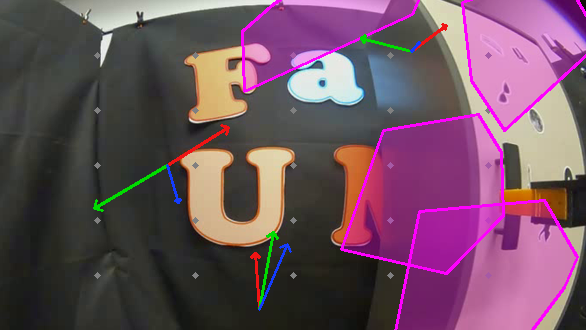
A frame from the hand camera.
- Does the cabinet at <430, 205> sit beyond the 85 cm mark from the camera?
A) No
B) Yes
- A) No
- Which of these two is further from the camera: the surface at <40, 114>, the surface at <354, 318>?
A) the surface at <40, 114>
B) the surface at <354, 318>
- B) the surface at <354, 318>
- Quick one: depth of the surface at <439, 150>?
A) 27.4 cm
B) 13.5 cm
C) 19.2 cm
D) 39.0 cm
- D) 39.0 cm
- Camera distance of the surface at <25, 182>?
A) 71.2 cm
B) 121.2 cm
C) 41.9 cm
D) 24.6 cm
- C) 41.9 cm
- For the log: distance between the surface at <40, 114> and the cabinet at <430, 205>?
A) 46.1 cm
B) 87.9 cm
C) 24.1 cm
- B) 87.9 cm
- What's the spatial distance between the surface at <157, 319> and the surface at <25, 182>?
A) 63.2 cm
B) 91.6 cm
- A) 63.2 cm
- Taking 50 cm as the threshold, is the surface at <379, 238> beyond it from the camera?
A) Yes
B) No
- A) Yes
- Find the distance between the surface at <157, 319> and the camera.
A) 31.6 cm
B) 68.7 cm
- B) 68.7 cm
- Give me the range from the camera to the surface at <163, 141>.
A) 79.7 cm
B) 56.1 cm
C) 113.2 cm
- A) 79.7 cm
